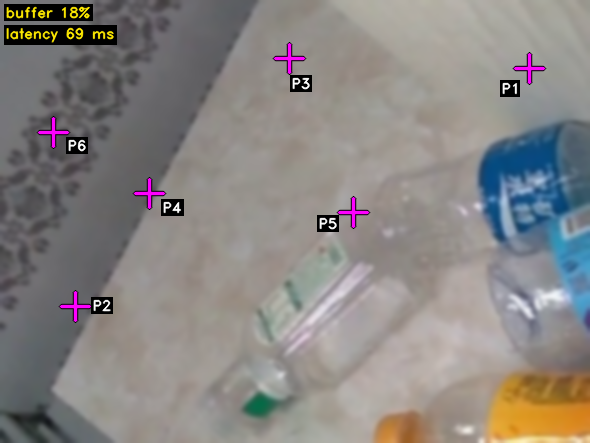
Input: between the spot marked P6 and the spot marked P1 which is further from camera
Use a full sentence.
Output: Ranking the spot marked P6 and the spot marked P1 by depth, the farther comes out as the spot marked P6.
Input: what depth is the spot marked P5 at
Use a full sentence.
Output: From where the picture was taken, the spot marked P5 is about 49 cm away.
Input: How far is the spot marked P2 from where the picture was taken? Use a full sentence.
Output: Along the camera's viewing axis, the spot marked P2 is 83 cm out.
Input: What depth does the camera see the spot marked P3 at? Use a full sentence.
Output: The range from the camera to the spot marked P3 is 73 cm.
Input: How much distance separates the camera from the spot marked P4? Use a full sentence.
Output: From the viewpoint of this photo, the spot marked P4 is 86 cm away.
